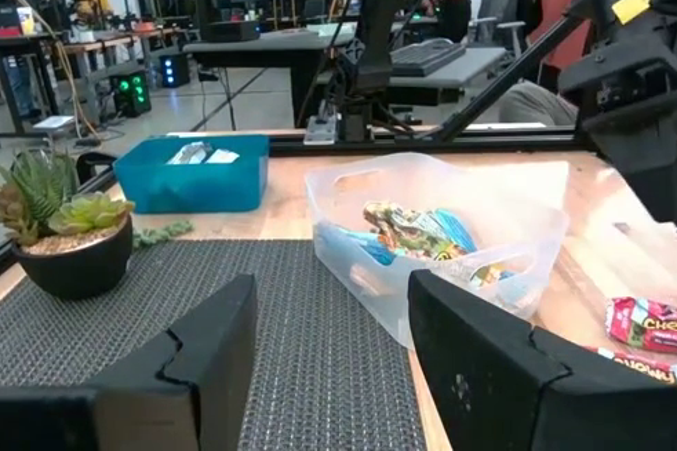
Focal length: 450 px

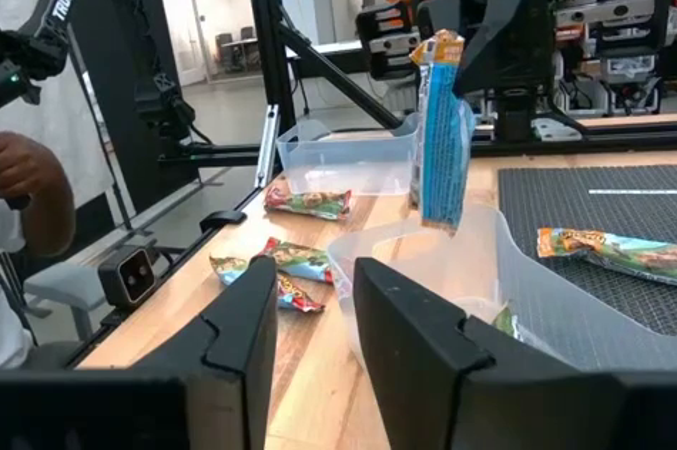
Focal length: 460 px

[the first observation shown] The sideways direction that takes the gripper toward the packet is right.
